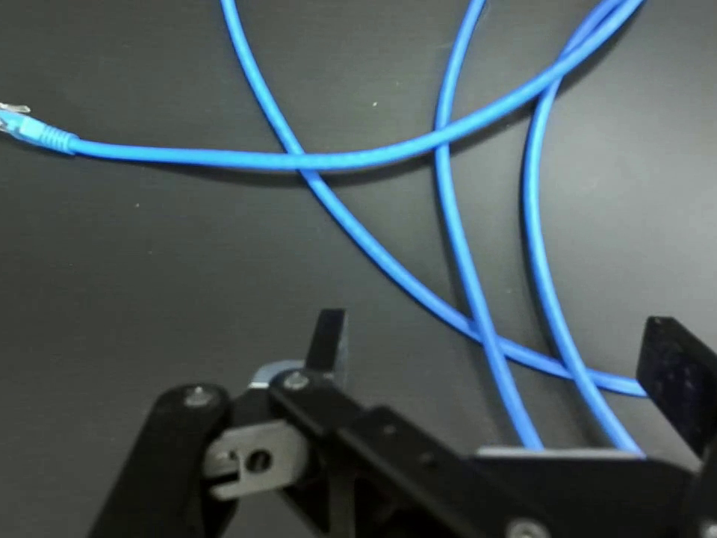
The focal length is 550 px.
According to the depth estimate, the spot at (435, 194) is 21 cm from the camera.
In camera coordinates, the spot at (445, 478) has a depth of 8 cm.
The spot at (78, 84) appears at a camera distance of 25 cm.
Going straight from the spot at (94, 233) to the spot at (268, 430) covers 17 cm.
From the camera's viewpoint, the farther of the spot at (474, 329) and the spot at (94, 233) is the spot at (94, 233).
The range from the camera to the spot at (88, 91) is 25 cm.
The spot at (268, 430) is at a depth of 11 cm.
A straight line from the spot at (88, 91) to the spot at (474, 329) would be 20 cm long.
